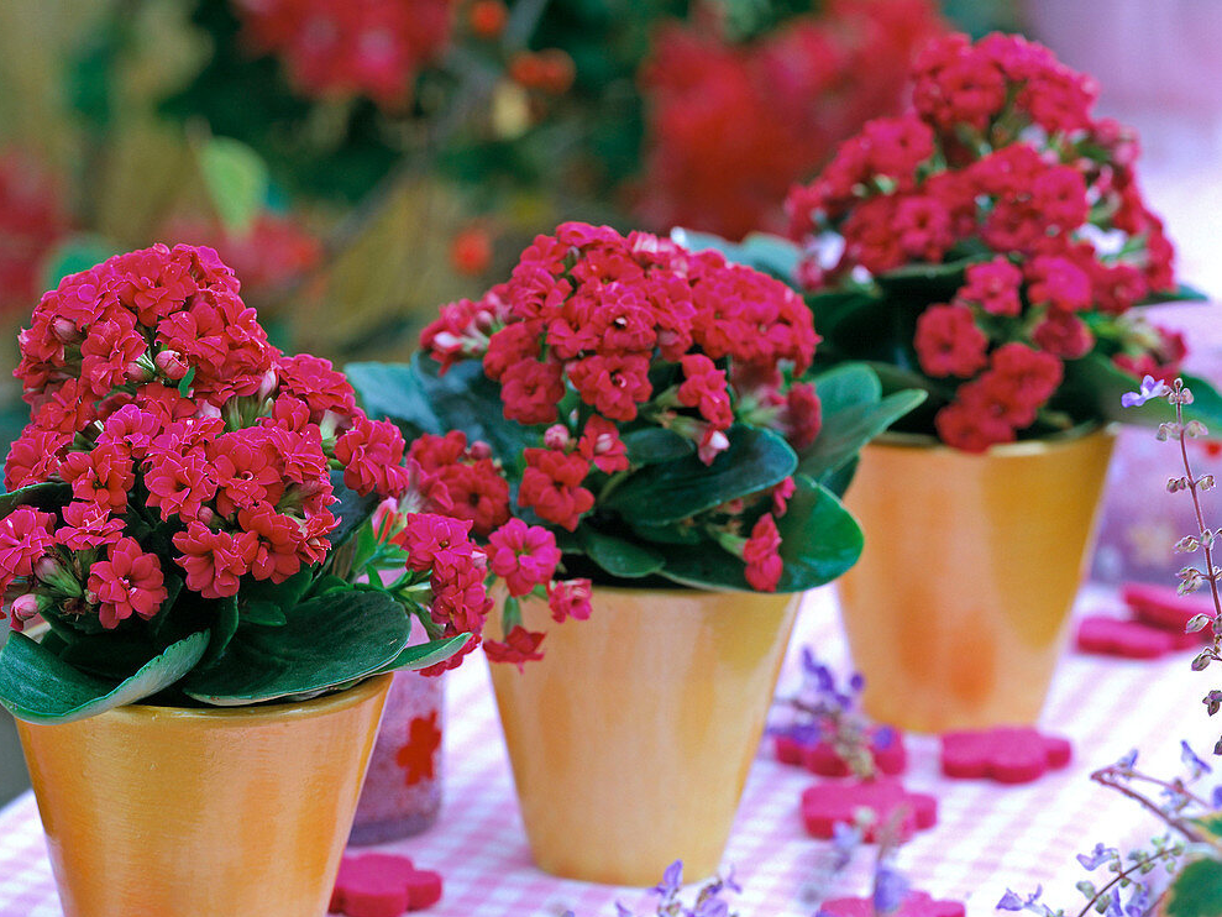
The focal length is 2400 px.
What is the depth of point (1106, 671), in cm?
93.9
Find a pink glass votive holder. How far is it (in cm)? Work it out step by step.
Pixel: (404, 763)
Endpoints: (381, 843), (424, 676)
Span in the image = √((424 - 381)² + (843 - 676)²) = 172 px
Actual span ≈ 5.5 cm
Depth = focal length × actual span / span in the image = 2400 × 5.5 / 172 = 76.7 cm
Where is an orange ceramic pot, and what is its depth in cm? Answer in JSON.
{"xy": [200, 838], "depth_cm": 62.2}
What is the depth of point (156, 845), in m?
0.622
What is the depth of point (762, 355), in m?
0.714
